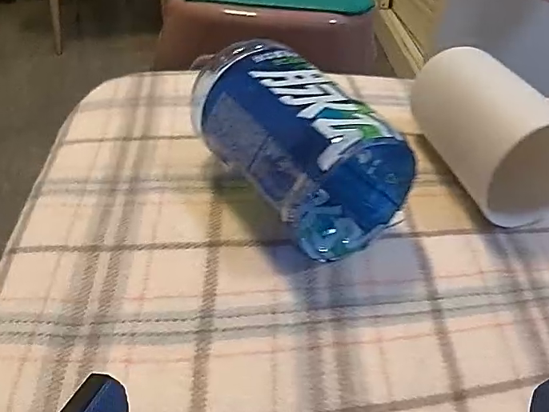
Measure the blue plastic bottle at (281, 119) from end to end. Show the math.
True size: about 12.0 cm
Endpoints: (218, 53), (384, 227)
Apparent size = sqrt((384 - 218)^2 + (227 - 53)^2) = 240 px
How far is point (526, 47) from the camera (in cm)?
120.0
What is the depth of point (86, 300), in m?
0.191
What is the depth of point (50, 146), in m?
1.112
